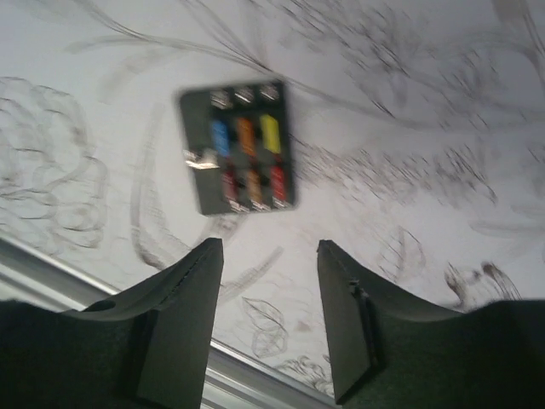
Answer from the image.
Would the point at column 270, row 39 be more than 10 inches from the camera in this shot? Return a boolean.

false

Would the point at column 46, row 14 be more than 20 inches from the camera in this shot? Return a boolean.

false

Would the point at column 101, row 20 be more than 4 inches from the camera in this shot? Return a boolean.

true

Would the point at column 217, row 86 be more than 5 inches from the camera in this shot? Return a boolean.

true

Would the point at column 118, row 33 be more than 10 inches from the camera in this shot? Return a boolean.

false

